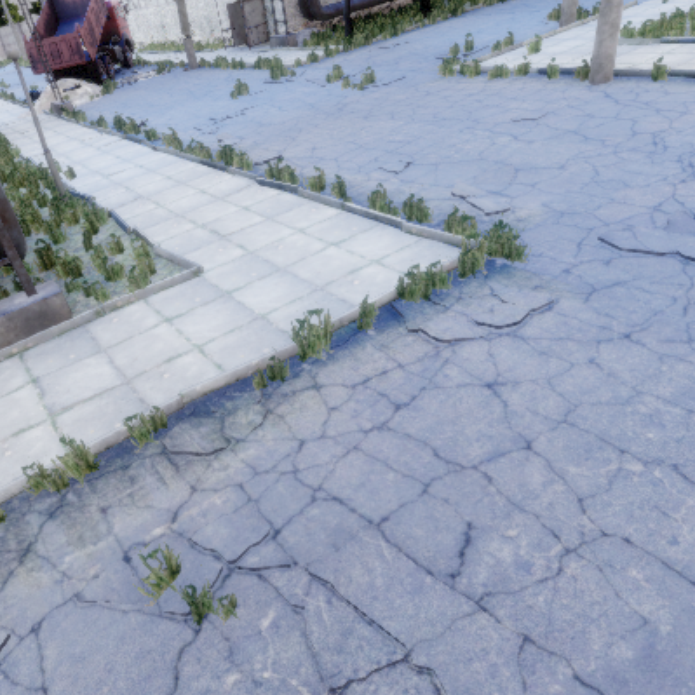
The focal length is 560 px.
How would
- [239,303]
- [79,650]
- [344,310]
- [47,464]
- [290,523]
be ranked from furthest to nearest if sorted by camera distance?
[239,303] > [344,310] > [47,464] > [290,523] > [79,650]

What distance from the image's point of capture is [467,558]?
422 cm

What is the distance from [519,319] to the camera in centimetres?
665

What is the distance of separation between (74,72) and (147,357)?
31.2m

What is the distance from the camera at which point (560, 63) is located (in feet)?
56.8

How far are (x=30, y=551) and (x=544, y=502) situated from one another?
4.43 meters

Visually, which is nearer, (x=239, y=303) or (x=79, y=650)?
(x=79, y=650)

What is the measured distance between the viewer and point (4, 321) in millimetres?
7321

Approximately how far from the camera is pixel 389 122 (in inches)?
589

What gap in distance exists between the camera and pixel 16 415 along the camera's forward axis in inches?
247

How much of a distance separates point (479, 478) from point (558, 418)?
3.43 feet

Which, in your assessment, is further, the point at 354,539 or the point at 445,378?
the point at 445,378

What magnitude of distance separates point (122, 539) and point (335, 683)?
2.27 metres

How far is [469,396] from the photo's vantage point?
5782 millimetres

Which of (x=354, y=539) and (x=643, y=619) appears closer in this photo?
(x=643, y=619)

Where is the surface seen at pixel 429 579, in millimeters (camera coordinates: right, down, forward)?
(576, 1697, 4052)

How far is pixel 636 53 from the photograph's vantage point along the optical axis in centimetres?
1683

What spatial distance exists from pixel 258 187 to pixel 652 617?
10674 millimetres

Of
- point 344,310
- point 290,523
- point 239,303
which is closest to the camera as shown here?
point 290,523

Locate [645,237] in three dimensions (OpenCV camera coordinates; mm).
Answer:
(3743, -1357, 8007)

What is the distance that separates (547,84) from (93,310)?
13.0 metres

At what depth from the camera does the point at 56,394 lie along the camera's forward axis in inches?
255

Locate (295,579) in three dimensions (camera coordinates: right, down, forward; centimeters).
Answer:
(-41, 178, 411)
